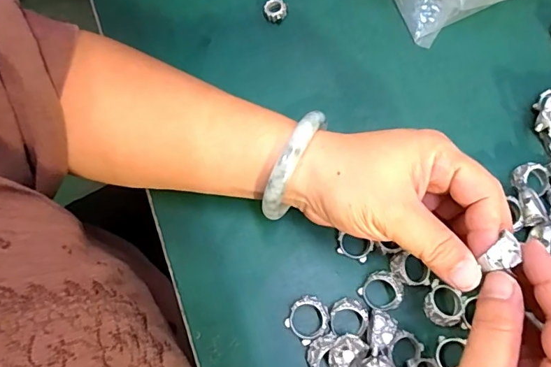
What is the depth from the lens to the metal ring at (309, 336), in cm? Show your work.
Opposite edges: (292, 303), (325, 334)
Actual size across the view ≈ 2.7 cm
Size in pixels = √((325 - 292)² + (334 - 303)²) = 45 px
Focal length ≈ 440 px
Distance = focal length × actual size / size in pixels = 440 × 2.7 / 45 = 26.4 cm
